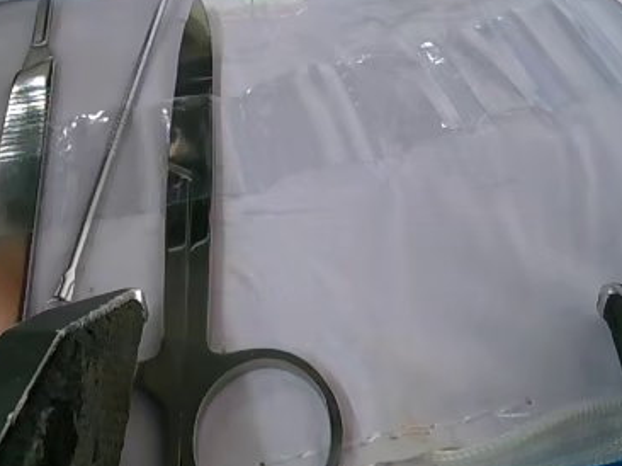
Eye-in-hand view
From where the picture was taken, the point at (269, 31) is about 16 cm away.
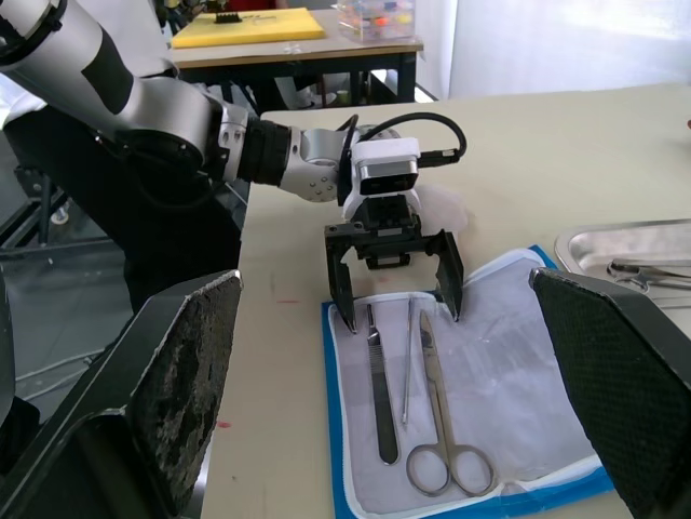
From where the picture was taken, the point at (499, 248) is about 37 cm away.
